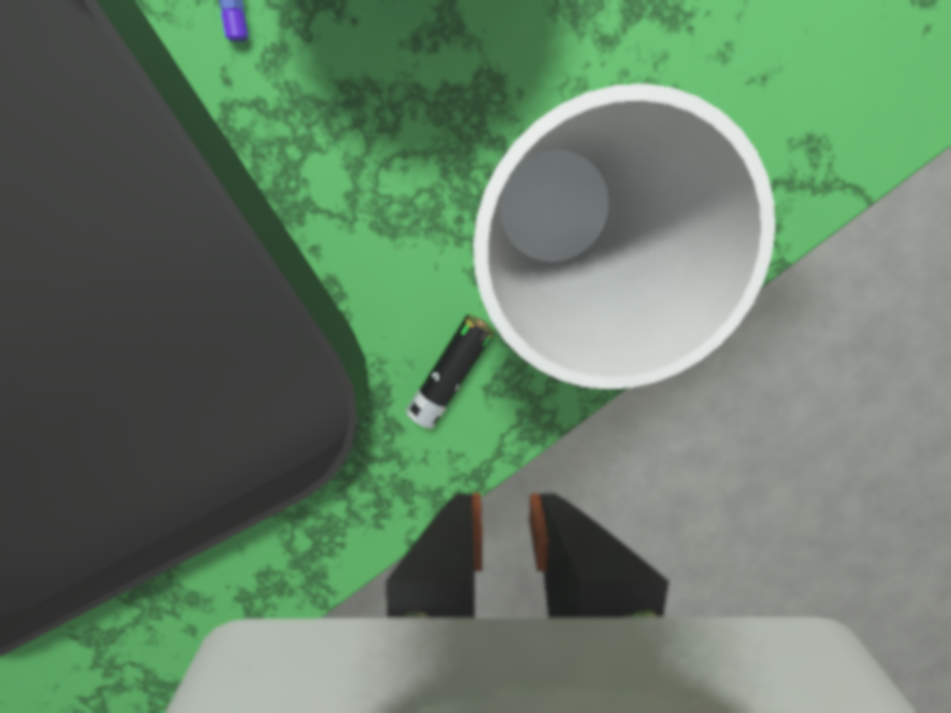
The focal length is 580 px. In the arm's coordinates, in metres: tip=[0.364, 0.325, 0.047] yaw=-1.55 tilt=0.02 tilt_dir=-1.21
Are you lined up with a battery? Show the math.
Battery: at (450, 370)
Where the gripper would land: (482, 350)
Gap right in the picture ≈ -0.013 m
Gap up in the picture ≈ -0.005 m
Picture right, in the arm's axes = (cos(yaw), sin(yaw)) = (cos(-1.55), sin(-1.55)) = (0.021, -1.000)
Picture up, in the arm's axes = (-sin(yaw), cos(yaw)) = (1.000, 0.021)
Move = gap right × picture right + gap up × picture up = -0.013 × (0.021, -1.000) + (-0.005) × (1.000, 0.021) = (-0.005, 0.013) m
Target = tip + move = (0.364, 0.325) + (-0.005, 0.013) = (0.359, 0.338) m
Length of the move = √((-0.005)² + 0.013²) = 0.014 m
Lined up (within 0.02 m)? 0.014 < 0.02, so yes
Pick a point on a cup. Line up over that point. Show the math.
Cup: at (625, 236)
Where the gripper would land: (482, 350)
Gap right in the picture ≈ 0.050 m
Gap up in the picture ≈ 0.052 m
Picture right, in the arm's axes = (cos(yaw), sin(yaw)) = (cos(-1.55), sin(-1.55)) = (0.021, -1.000)
Picture up, in the arm's axes = (-sin(yaw), cos(yaw)) = (1.000, 0.021)
Move = gap right × picture right + gap up × picture up = 0.050 × (0.021, -1.000) + 0.052 × (1.000, 0.021) = (0.053, -0.049) m
Target = tip + move = (0.364, 0.325) + (0.053, -0.049) = (0.417, 0.276) m
Length of the move = √(0.053² + (-0.049)²) = 0.072 m
Already lined up (within 0.02 m)? 0.072 ≥ 0.02, so no
